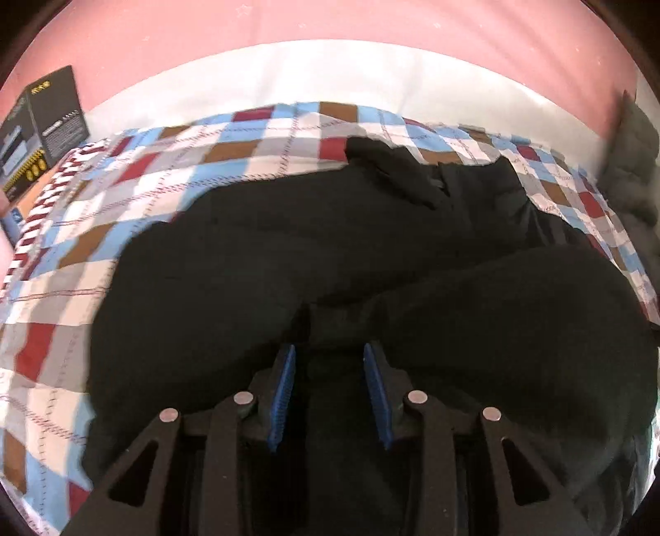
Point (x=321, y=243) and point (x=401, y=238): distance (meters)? 0.056 m
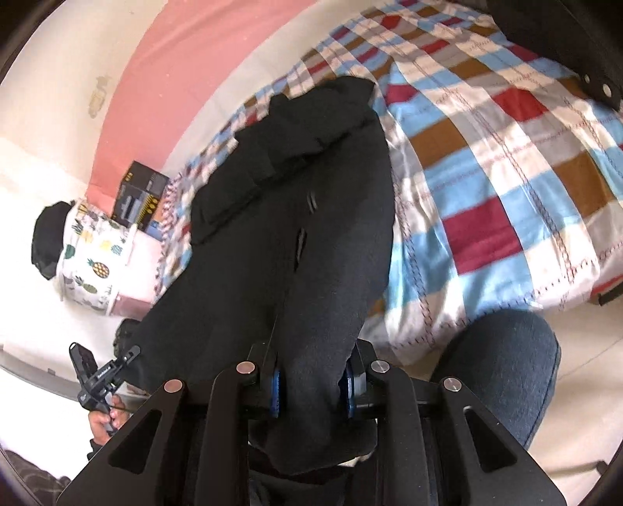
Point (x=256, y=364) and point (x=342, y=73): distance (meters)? 0.680 m
